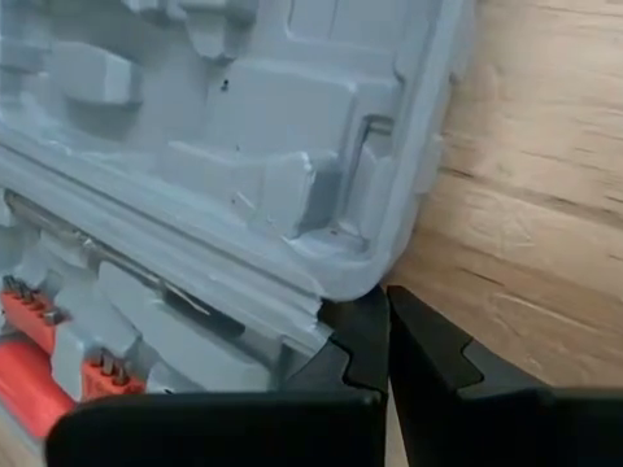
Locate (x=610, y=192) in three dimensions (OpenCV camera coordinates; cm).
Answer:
(6.4, -0.9, 8.4)

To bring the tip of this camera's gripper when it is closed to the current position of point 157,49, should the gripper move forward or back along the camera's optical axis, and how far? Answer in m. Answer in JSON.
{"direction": "forward", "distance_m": 0.050}

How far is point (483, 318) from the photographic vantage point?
102mm

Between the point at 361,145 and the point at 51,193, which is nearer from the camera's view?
the point at 361,145

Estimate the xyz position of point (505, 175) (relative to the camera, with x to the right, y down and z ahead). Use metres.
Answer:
(0.046, -0.014, 0.096)

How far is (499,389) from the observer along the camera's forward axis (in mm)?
56

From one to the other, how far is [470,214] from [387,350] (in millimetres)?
48

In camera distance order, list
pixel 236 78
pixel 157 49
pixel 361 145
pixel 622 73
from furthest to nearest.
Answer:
1. pixel 157 49
2. pixel 236 78
3. pixel 361 145
4. pixel 622 73

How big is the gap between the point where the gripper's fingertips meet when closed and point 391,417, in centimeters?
3.6

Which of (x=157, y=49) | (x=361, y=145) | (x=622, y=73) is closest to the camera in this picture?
(x=622, y=73)

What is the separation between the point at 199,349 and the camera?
134 millimetres

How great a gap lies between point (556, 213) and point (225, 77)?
10.6cm

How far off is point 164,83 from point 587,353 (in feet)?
0.511

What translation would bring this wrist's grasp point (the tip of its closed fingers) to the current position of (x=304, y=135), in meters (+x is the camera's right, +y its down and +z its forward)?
(-0.022, -0.046, 0.011)

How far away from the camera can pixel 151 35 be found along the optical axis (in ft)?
0.520

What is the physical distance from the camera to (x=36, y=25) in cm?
19.0

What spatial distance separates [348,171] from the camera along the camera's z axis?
11.1cm

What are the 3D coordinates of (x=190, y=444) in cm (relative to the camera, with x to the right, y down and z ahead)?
(-1.0, 1.7, 3.5)

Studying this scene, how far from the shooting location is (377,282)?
3.88 inches

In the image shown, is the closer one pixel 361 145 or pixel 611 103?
pixel 611 103

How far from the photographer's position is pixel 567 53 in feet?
0.283

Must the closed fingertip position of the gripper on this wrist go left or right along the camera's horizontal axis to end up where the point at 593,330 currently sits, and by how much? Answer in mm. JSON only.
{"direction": "right", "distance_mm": 42}

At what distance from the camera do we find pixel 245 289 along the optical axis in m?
0.118

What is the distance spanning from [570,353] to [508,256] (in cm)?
2.6
